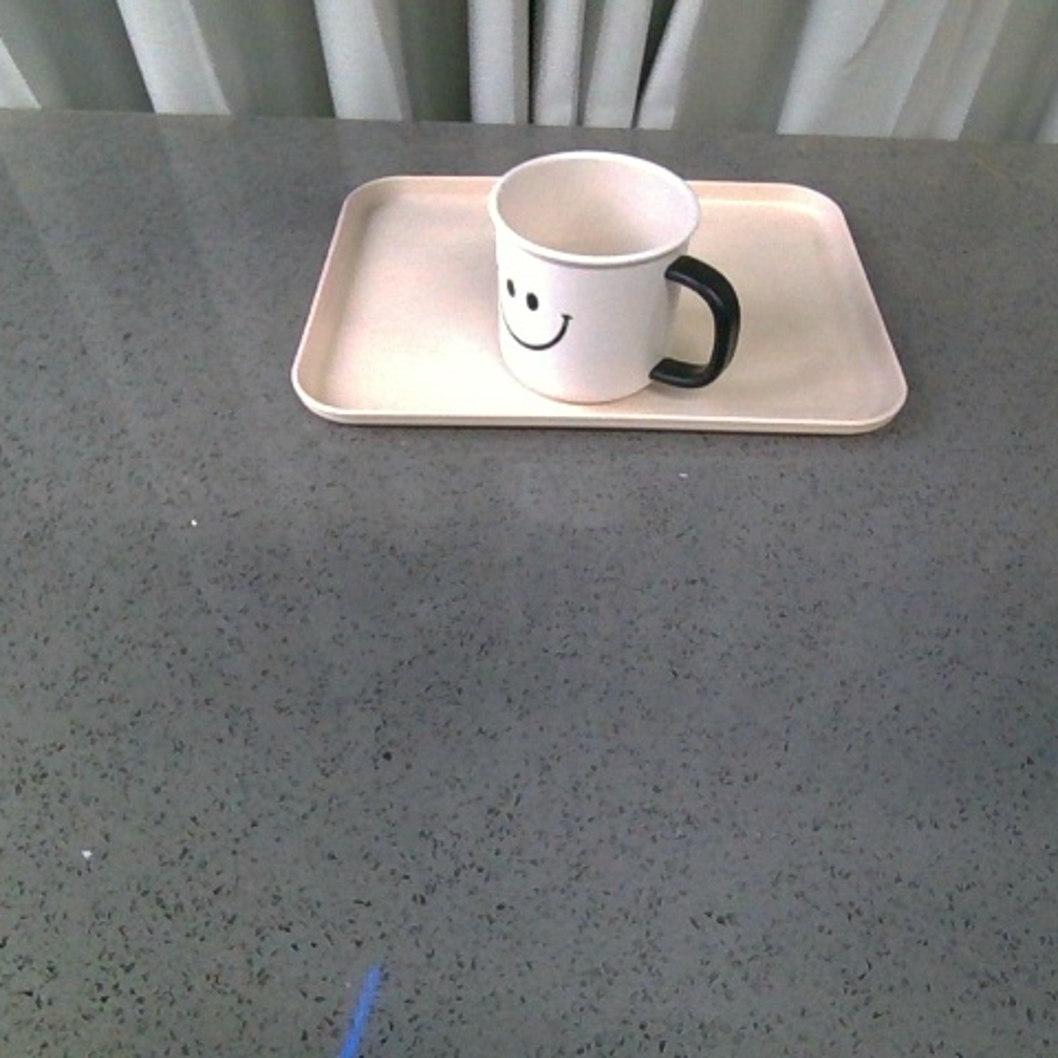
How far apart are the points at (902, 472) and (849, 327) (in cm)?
11.4
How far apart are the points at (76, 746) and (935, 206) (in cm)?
58.5
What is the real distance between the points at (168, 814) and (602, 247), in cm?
30.0
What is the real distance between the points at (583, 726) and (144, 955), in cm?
16.5
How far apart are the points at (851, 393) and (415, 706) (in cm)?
27.8
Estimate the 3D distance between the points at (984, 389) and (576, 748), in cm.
30.7
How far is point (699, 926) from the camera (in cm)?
28.2
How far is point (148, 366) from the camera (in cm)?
46.1
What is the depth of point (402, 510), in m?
0.396
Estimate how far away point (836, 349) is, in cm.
46.8
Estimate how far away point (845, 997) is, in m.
0.273
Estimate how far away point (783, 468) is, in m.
0.418
